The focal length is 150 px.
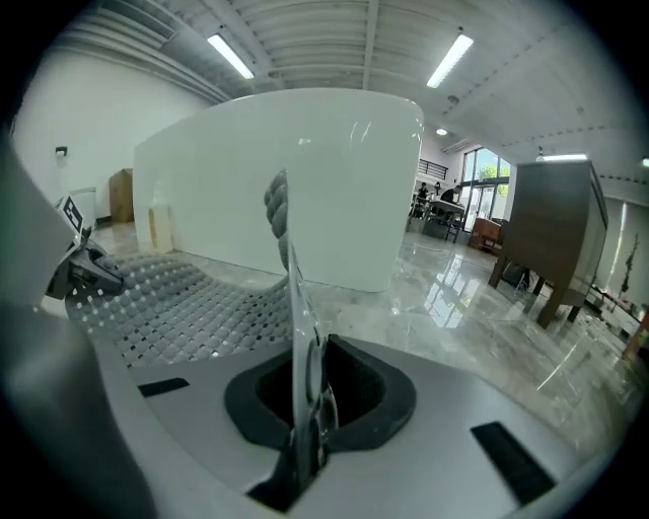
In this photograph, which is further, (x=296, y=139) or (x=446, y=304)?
(x=446, y=304)

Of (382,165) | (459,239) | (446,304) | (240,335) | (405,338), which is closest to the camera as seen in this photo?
(240,335)

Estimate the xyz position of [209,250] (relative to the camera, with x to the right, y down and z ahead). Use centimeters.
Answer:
(-43.5, -4.1, 50.6)

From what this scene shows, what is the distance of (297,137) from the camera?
0.347 metres

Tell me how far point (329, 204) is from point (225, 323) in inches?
14.09

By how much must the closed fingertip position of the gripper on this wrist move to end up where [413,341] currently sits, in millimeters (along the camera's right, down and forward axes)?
(201, 120, 179)

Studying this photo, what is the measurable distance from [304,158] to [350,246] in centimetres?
27.4

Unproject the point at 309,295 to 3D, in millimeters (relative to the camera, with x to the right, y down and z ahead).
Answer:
(-38, 92, 408)

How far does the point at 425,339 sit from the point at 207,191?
772mm

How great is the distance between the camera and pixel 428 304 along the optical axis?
428 mm

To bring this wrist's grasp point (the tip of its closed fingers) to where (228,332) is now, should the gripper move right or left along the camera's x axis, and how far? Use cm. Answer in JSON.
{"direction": "left", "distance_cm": 12.9}

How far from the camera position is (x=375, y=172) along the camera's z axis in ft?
1.173

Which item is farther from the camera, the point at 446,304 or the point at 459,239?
the point at 459,239

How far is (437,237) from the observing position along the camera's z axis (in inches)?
114.56

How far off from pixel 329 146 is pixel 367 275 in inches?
14.81

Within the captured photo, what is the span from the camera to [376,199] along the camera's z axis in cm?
37.9

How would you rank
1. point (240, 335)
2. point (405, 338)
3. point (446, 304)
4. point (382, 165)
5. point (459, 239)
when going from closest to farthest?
point (240, 335) < point (405, 338) < point (382, 165) < point (446, 304) < point (459, 239)

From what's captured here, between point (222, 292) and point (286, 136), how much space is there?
0.429 meters

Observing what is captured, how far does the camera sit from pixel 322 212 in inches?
16.09

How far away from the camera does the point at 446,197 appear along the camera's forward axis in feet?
8.953

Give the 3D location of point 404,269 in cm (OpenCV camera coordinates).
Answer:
(38.6, 3.6, 69.1)

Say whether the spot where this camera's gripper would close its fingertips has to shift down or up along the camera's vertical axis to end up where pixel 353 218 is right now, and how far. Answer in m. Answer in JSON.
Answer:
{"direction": "up", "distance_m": 0.170}

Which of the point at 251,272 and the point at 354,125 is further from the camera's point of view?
the point at 251,272

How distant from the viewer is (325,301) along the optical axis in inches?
15.34

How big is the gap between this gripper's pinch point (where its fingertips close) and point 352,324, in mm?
241

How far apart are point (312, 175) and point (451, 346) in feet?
1.799

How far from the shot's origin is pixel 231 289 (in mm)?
333
